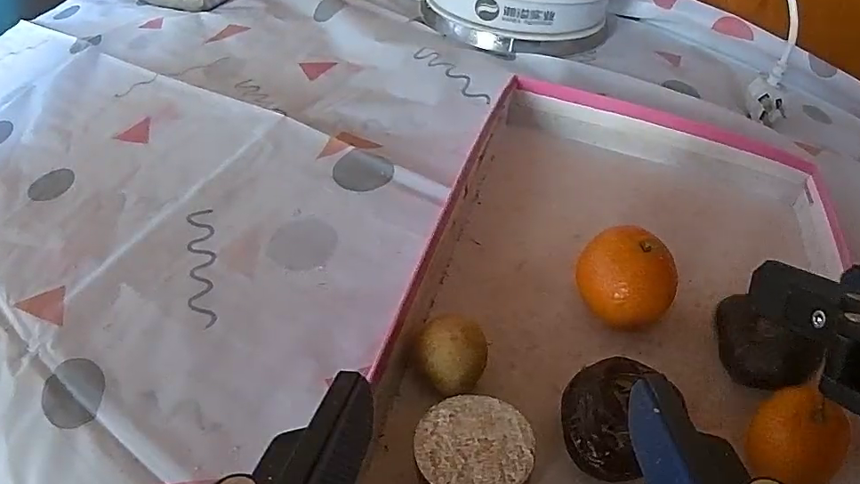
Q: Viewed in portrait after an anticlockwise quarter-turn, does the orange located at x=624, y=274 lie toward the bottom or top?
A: top
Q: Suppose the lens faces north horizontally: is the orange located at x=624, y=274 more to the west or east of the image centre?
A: east
